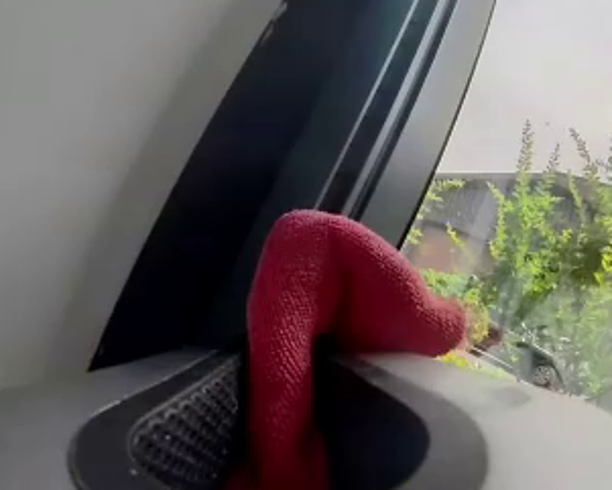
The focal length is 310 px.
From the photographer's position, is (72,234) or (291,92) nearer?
(72,234)

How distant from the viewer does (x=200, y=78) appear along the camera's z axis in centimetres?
11.0

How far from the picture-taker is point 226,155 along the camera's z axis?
0.127 m

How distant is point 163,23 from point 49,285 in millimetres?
115

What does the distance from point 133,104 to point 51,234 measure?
0.060 meters

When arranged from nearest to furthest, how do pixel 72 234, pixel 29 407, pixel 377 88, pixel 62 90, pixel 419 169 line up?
pixel 29 407
pixel 62 90
pixel 72 234
pixel 377 88
pixel 419 169

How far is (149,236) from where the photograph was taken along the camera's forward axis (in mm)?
122

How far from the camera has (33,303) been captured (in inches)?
3.93

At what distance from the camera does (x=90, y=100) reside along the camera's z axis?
0.087m

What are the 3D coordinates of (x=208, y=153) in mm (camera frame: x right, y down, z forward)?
(-42, -39, 123)

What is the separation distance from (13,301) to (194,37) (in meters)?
0.131

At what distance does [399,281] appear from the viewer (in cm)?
10.2

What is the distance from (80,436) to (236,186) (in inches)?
4.28

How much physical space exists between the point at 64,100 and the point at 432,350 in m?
0.152

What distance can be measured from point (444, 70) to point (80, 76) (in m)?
0.180

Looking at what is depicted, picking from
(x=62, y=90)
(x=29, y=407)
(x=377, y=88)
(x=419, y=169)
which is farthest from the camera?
(x=419, y=169)

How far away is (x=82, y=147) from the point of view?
0.302ft

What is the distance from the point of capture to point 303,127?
0.135 metres

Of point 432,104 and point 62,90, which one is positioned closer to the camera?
point 62,90

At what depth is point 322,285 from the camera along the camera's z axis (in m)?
0.100

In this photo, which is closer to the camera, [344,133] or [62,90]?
[62,90]

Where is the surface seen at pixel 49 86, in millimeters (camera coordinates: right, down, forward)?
(-87, -51, 75)

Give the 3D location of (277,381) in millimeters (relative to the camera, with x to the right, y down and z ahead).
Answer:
(-8, 41, 90)
